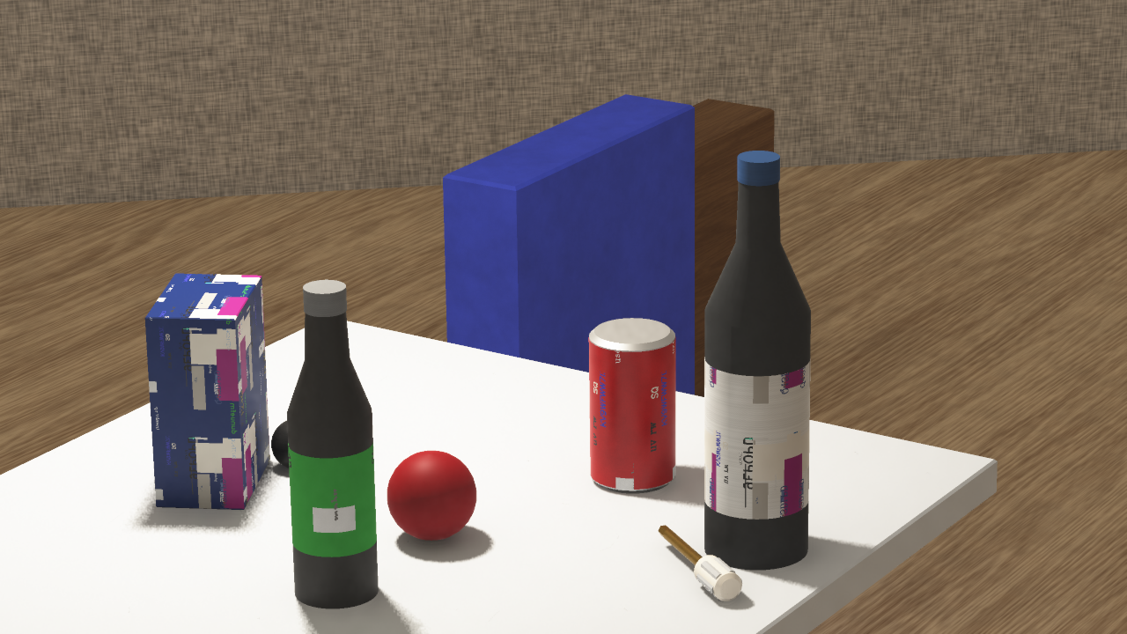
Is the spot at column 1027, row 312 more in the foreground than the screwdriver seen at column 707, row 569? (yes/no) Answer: no
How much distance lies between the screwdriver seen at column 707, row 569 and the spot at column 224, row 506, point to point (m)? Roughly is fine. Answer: 0.4
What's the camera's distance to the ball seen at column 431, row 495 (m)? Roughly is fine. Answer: 2.4
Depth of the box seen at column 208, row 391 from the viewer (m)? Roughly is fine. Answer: 2.5
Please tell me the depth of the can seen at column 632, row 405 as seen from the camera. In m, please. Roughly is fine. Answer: 2.5
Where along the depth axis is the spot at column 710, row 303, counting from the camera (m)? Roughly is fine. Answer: 2.4
